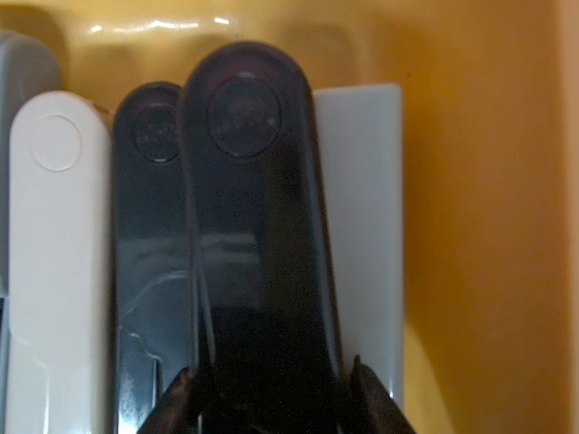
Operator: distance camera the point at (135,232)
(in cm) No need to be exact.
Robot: approximately 10 cm
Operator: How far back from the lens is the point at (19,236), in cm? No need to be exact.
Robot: approximately 10 cm
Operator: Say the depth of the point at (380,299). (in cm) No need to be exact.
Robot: approximately 9 cm
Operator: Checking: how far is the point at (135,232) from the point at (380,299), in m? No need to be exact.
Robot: approximately 0.08 m
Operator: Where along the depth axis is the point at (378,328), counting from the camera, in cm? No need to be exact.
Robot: approximately 9 cm
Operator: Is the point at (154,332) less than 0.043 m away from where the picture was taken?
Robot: no
